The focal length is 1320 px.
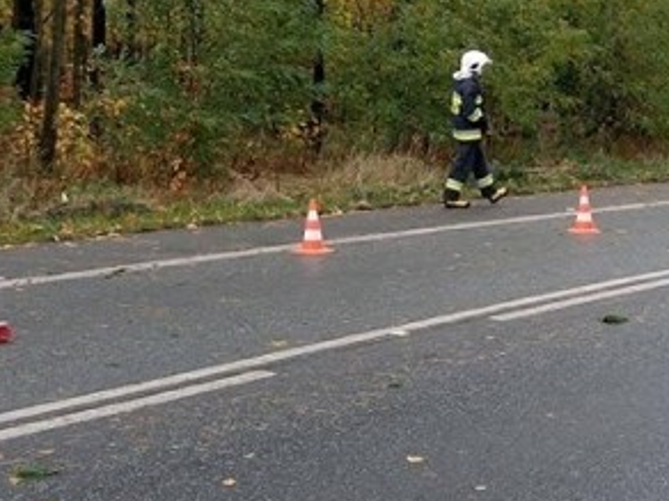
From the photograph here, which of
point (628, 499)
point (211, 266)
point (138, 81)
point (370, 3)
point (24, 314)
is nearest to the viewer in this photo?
point (628, 499)

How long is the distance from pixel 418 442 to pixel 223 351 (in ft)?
6.72

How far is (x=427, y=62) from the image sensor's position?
66.3ft

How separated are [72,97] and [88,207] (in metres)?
7.00

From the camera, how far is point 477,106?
15.8 meters

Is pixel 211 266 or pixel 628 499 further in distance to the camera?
pixel 211 266

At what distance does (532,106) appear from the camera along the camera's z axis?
70.4ft

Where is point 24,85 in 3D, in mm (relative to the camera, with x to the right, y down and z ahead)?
(-5569, -2977, 24045)

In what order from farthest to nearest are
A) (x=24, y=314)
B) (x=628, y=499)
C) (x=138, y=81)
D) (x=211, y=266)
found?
(x=138, y=81)
(x=211, y=266)
(x=24, y=314)
(x=628, y=499)

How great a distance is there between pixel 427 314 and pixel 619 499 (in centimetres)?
373

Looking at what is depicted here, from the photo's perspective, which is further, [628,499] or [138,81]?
[138,81]

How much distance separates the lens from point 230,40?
16.8 meters

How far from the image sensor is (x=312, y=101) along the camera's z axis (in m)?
18.9

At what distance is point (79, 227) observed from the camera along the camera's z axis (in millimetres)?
13085

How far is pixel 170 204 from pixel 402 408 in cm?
919

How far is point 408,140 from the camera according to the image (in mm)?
20492

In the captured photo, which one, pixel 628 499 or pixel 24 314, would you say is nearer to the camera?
pixel 628 499

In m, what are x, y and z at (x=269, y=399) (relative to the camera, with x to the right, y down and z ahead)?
(-0.31, 0.72, 6.48)

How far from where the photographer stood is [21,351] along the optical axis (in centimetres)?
750

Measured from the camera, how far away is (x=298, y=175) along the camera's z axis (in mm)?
17884

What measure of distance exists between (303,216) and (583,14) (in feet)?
32.9

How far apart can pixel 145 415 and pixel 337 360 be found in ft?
4.80

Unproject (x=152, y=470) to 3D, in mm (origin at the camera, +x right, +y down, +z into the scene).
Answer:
(-721, 873, 5357)
